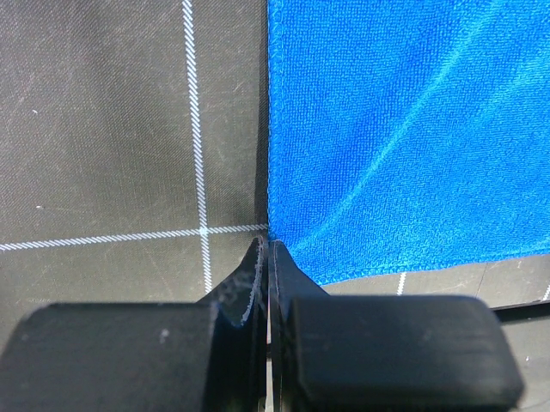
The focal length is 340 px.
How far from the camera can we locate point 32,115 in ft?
0.39

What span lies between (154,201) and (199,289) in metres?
0.05

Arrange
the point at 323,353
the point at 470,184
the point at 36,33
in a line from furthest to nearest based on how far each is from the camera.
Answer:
the point at 470,184 > the point at 36,33 > the point at 323,353

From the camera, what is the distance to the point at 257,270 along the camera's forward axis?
0.347ft

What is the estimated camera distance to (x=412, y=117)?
0.474 ft

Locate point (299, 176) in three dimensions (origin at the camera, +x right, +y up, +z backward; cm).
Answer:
(1.0, 1.3, -14.5)

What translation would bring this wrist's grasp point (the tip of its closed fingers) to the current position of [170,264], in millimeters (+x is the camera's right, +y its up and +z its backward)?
(-45, -8, -5)

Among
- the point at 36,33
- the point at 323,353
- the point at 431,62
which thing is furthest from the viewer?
the point at 431,62

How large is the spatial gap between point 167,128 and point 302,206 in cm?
6.5

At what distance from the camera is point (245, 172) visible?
0.471 feet

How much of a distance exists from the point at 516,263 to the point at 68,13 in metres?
0.25

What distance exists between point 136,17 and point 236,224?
0.287 feet

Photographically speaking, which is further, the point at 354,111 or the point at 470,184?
the point at 470,184

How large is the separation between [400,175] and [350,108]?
41 mm

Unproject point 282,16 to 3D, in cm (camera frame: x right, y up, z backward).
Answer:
(0.2, 6.8, -12.0)

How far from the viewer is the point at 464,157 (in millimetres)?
157

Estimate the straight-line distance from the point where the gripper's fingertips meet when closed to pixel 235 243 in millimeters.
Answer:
17

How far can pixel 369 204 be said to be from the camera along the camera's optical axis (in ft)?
0.51

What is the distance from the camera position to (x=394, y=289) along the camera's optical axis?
18.5 cm

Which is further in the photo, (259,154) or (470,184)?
(470,184)

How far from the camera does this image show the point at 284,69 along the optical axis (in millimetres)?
127

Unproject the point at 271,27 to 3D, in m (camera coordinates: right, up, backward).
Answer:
(-0.002, 0.065, -0.120)

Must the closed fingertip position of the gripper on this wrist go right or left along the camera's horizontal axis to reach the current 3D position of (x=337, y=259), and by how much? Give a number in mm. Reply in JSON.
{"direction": "right", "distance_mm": 33}

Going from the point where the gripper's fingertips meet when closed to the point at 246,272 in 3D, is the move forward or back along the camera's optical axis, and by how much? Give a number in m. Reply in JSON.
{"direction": "back", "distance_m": 0.044}

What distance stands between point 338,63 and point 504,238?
13.3 cm

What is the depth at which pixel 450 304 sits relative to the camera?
0.114 feet

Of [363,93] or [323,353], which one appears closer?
[323,353]
